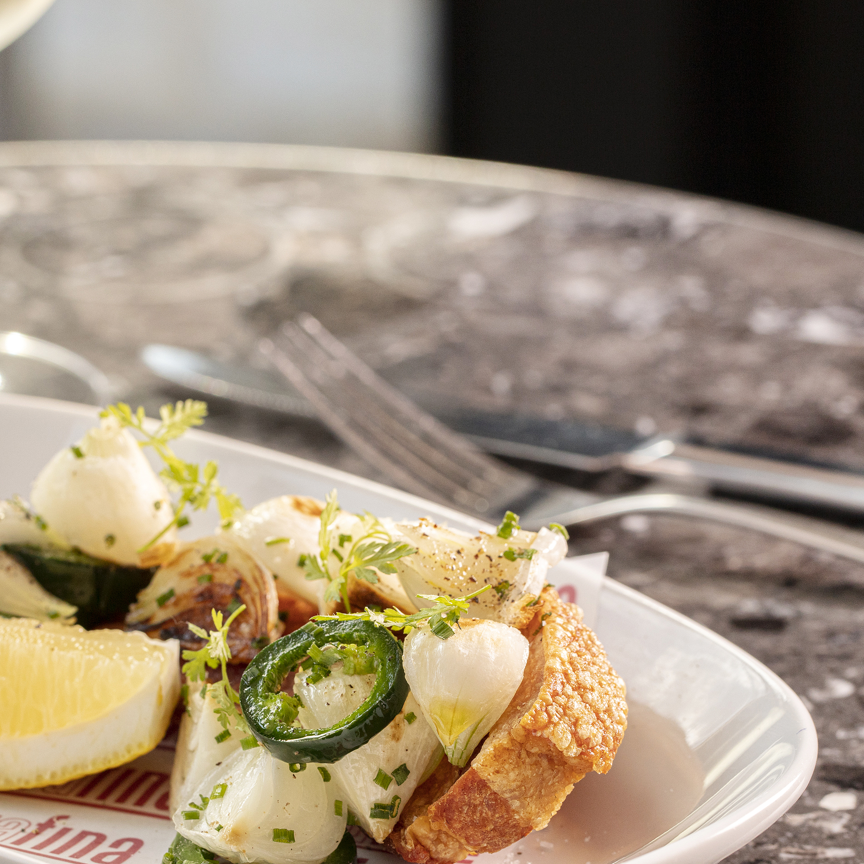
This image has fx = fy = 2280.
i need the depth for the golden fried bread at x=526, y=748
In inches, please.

About 14.9 inches from the camera.

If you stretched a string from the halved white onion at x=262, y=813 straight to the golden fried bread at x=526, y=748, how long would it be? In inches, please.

It comes to 1.8 inches.

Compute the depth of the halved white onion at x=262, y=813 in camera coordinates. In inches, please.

I'd say 14.9 inches.

